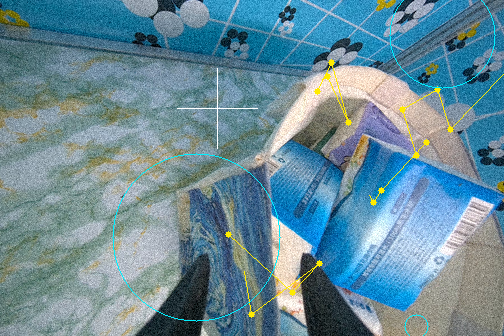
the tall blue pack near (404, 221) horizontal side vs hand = Right.
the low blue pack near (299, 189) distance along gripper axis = 3.6 in.
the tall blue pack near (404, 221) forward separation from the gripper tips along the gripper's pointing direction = 2.1 in.
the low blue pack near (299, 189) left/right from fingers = Right by 1.9 in.
